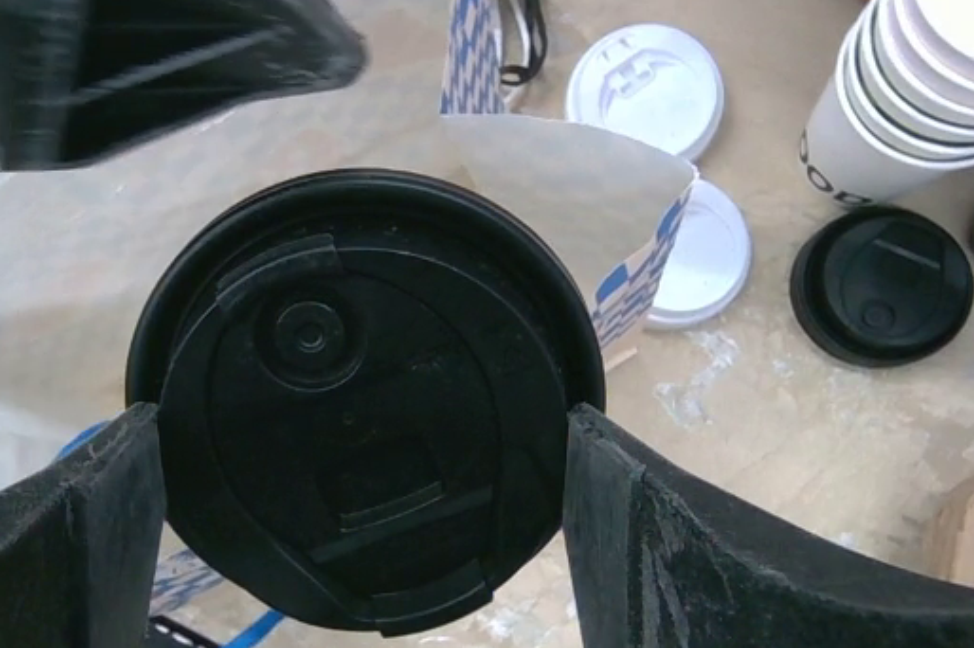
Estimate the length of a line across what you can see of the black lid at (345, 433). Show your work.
True size ≈ 8.2 cm
Endpoints: (282, 613), (434, 180)
Size in the image = sqrt((434 - 282)^2 + (613 - 180)^2) = 459 px
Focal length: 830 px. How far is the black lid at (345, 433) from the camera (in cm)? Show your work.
Depth = focal length * true size / size in the image = 830 * 8.2 / 459 = 14.8 cm
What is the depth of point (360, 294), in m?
0.136
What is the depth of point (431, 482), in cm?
14.4
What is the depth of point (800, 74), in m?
0.488
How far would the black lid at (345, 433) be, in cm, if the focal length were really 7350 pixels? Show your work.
Depth = focal length * true size / size in the image = 7350 * 8.2 / 459 = 131.3 cm
